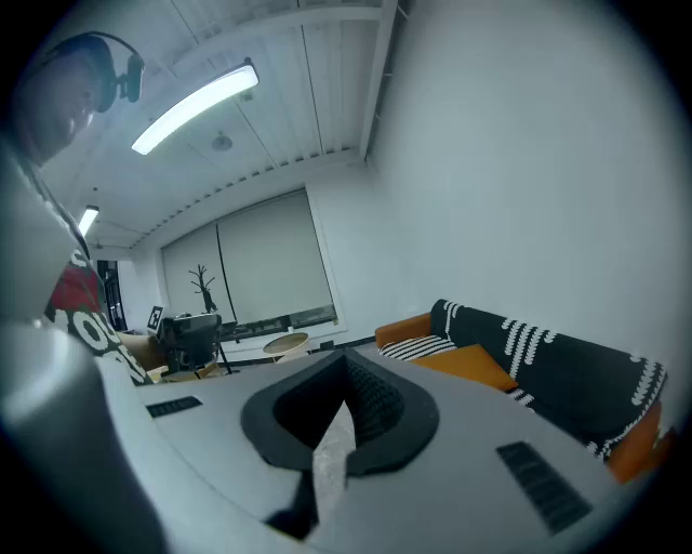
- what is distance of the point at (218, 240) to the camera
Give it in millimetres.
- Approximately 2314 millimetres.
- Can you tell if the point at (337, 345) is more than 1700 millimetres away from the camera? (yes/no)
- yes
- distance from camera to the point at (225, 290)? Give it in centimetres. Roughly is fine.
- Its depth is about 230 centimetres.
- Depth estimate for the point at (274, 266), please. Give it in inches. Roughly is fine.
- About 90 inches from the camera.
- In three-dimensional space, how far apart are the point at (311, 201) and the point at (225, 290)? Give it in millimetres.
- Just about 1961 millimetres.
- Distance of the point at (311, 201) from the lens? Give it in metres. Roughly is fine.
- Close to 2.17 metres.
